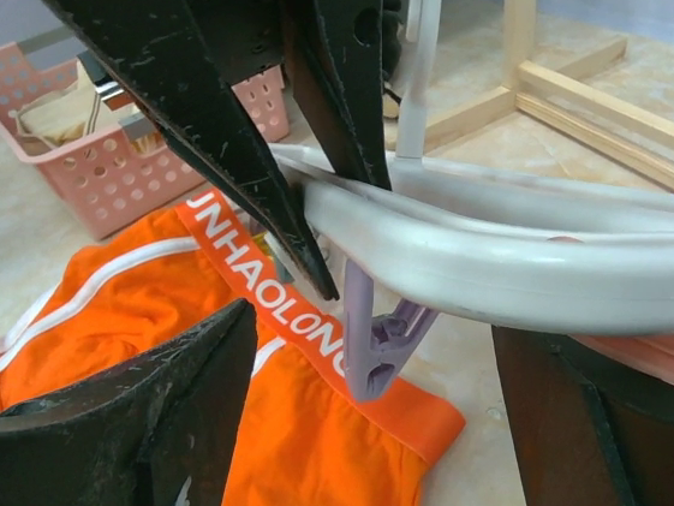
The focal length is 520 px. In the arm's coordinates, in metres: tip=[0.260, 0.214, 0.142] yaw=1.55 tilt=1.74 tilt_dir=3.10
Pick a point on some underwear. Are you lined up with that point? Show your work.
Underwear: at (337, 456)
Where the gripper would land, going straight down: (383, 335)
Error right in the picture: about -0.035 m
Error up in the picture: about 0.021 m, after correcting for the viewing angle (in raw pixels, the point is below the landing spot)
Picture right, in the arm's axes = (cos(yaw), sin(yaw)) = (cos(1.55), sin(1.55)) = (0.021, 1.000)
Picture up, in the arm's axes = (-sin(yaw), cos(yaw)) = (-1.000, 0.021)
Move = error right * picture right + error up * picture up = -0.035 * (0.021, 1.000) + 0.021 * (-1.000, 0.021) = (-0.022, -0.035) m
New position = tip + move = (0.260, 0.214) + (-0.022, -0.035) = (0.238, 0.179) m
Distance to move = sqrt((-0.022)^2 + (-0.035)^2) = 0.041 m
Lined up (within 0.02 m)? 0.041 >= 0.02, so no
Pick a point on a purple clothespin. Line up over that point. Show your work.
Purple clothespin: at (382, 337)
Where the gripper would land, going straight down: (383, 335)
Error right in the picture: about 0.000 m
Error up in the picture: about 0.001 m
Picture right, in the arm's axes = (cos(yaw), sin(yaw)) = (cos(1.55), sin(1.55)) = (0.021, 1.000)
Picture up, in the arm's axes = (-sin(yaw), cos(yaw)) = (-1.000, 0.021)
Move = error right * picture right + error up * picture up = 0.000 * (0.021, 1.000) + 0.001 * (-1.000, 0.021) = (-0.001, 0.000) m
New position = tip + move = (0.260, 0.214) + (-0.001, 0.000) = (0.259, 0.214) m
Distance to move = sqrt((-0.001)^2 + 0.000^2) = 0.001 m
Already lined up (within 0.02 m)? 0.001 < 0.02, so yes
